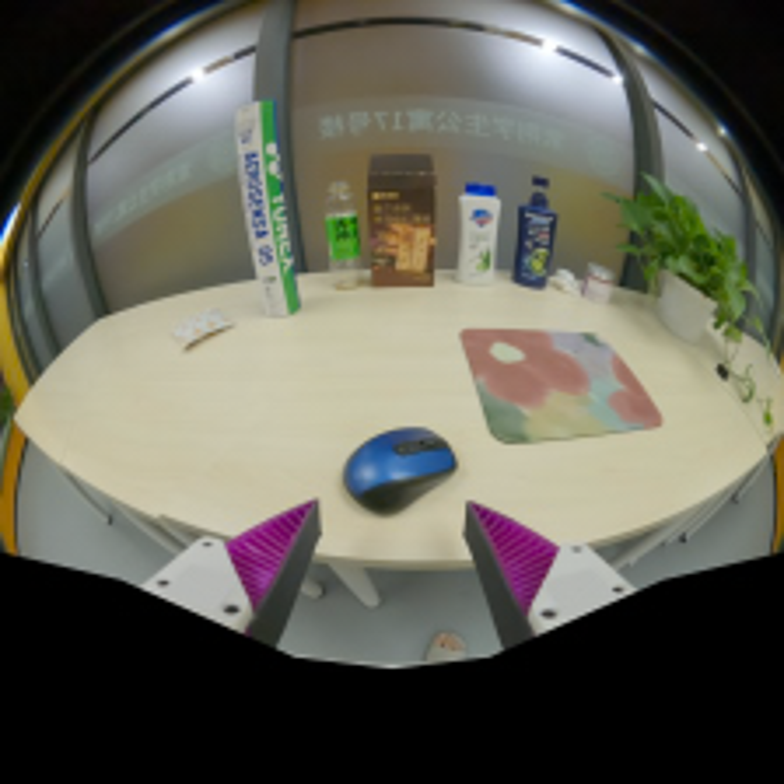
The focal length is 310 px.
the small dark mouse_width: 53 millimeters
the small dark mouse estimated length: 79 millimeters
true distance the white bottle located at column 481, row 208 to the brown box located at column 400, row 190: 146 millimeters
